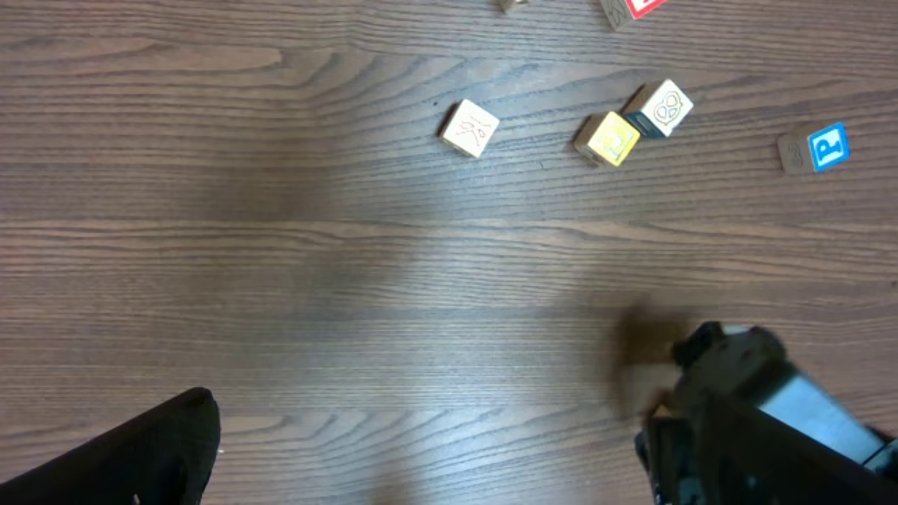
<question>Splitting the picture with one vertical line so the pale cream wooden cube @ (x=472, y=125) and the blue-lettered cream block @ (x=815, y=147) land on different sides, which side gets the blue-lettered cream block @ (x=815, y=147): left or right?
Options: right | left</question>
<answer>right</answer>
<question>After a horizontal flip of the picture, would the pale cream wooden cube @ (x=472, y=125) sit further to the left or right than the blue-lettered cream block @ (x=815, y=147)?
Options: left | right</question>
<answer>right</answer>
